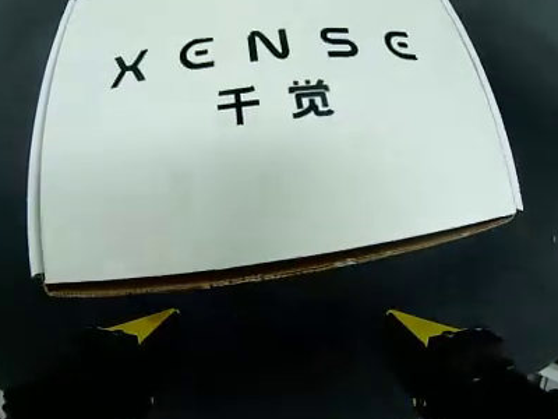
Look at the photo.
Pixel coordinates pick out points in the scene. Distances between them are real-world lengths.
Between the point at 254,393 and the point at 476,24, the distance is 10.9 inches.
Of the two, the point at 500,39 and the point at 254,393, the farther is the point at 500,39.
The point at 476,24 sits 6.0 inches from the camera.
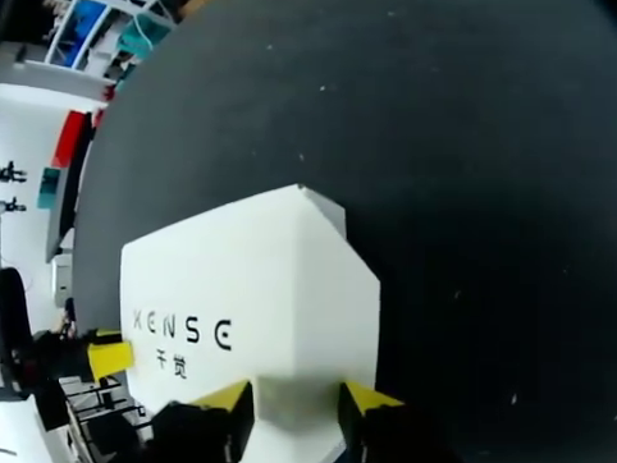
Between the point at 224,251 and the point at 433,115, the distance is 5.4 inches.
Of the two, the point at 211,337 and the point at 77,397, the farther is the point at 77,397.
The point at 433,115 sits 5.1 inches from the camera.
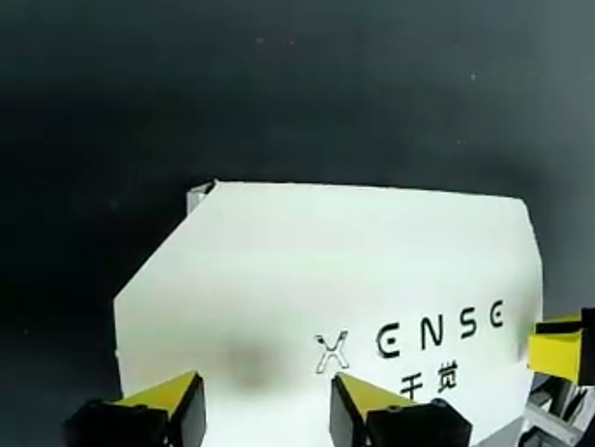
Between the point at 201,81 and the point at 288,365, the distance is 5.2 inches.
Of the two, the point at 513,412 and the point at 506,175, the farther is the point at 506,175.
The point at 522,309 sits 7.8 inches from the camera.
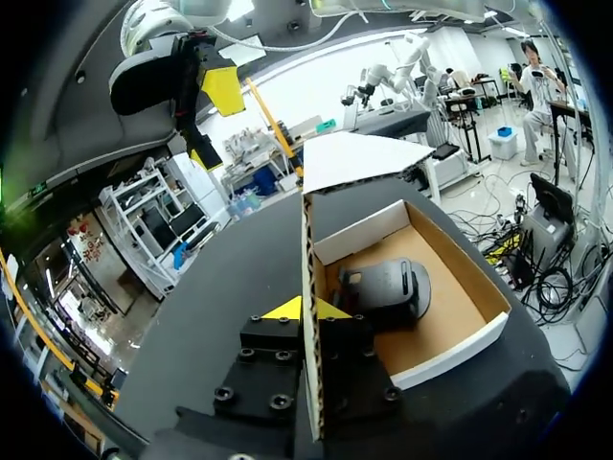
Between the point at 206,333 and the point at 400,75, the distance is 60.9 inches.
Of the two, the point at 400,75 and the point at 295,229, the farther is the point at 400,75.
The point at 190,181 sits 139.2 inches from the camera.
